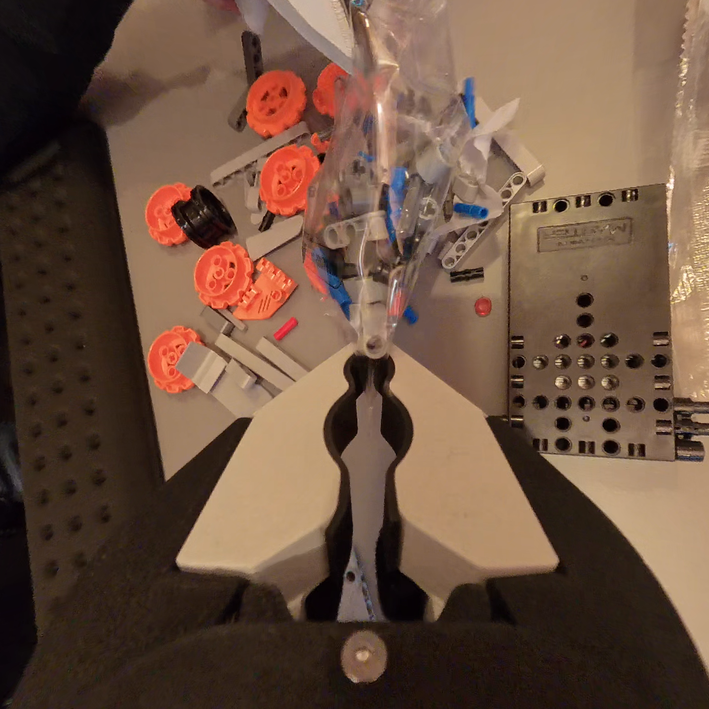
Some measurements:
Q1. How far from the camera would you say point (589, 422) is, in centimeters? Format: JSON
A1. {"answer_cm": 14.6}

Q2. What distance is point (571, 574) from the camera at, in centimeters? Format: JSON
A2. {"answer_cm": 5.9}

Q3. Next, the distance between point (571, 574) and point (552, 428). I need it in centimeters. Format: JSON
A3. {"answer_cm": 10.2}

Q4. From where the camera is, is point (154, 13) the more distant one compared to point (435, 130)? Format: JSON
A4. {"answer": true}

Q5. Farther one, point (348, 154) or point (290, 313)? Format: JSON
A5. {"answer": "point (290, 313)"}

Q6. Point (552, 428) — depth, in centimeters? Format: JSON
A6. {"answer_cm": 15.1}

